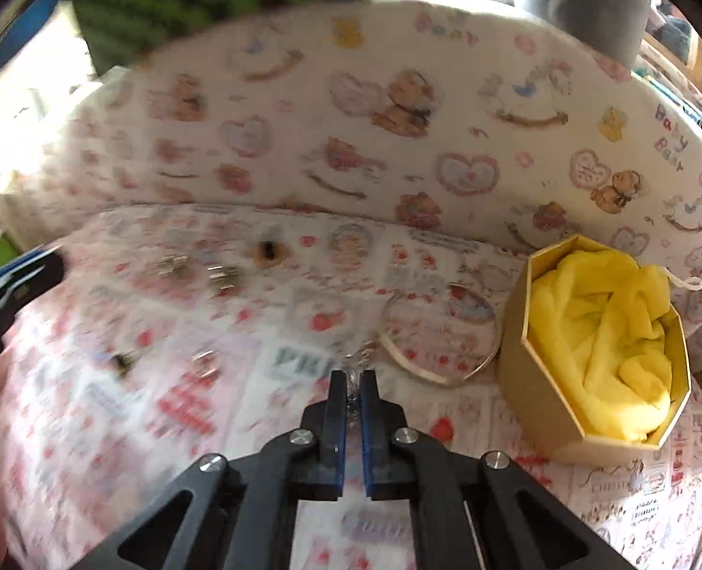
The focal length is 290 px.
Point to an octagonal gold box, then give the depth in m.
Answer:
[535,363], 0.094 m

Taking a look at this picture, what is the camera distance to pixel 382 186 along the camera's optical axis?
0.553ft

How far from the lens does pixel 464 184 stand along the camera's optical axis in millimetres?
149

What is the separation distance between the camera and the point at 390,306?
155 millimetres

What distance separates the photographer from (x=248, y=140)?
0.16m

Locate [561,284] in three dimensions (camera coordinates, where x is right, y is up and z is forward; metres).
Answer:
(0.114, 0.002, 0.128)

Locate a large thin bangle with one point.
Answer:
[442, 380]

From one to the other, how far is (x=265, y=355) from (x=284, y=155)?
11.8cm

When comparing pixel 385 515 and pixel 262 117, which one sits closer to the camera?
pixel 385 515

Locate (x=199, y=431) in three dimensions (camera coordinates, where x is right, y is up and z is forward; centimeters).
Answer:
(-7.6, -7.1, 11.8)

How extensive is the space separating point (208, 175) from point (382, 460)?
0.693 feet

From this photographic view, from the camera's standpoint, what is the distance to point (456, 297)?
6.18 inches

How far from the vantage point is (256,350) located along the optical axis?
14.3 cm

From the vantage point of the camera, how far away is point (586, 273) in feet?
0.42

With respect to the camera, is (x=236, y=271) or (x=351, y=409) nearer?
(x=351, y=409)

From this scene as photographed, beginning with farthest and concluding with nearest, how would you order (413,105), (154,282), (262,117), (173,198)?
1. (173,198)
2. (154,282)
3. (262,117)
4. (413,105)

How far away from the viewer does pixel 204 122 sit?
14.9cm

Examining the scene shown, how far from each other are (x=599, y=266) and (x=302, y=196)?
0.20 m

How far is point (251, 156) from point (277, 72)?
0.06 m
